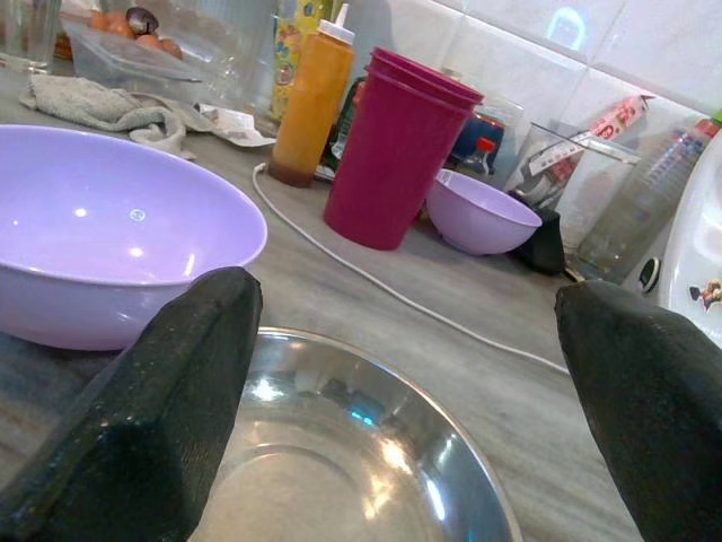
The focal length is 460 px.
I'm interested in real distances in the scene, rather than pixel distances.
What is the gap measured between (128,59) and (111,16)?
0.547 ft

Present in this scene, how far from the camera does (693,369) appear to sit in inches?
2.47

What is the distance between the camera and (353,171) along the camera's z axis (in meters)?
0.411

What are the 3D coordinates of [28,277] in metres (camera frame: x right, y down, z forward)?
(-0.106, 0.005, 0.144)

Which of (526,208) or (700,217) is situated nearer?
(700,217)

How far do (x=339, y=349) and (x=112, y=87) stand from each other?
1.423 ft

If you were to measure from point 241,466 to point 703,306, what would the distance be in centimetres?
38.8

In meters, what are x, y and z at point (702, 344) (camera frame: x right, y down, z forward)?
(0.050, 0.012, 0.067)

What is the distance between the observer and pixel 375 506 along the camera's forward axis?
0.183 meters

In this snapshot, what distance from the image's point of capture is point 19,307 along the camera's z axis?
0.157 metres

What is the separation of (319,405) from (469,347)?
0.533 feet

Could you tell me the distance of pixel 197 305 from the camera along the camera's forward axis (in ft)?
0.243

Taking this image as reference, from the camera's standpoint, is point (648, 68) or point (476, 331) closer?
point (476, 331)

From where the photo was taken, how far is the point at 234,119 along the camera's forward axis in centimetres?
58.9

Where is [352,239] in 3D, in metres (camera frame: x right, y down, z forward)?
(-0.010, -0.022, 0.428)

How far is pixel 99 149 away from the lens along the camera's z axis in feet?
0.815

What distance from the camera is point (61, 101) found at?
0.411 meters

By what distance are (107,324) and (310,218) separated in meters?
0.282

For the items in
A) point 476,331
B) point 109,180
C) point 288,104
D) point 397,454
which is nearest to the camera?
point 397,454

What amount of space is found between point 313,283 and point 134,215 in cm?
12.7

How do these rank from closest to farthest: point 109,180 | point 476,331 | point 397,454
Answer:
point 397,454, point 109,180, point 476,331

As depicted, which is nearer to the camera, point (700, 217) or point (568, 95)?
point (700, 217)

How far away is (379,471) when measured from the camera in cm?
19.4
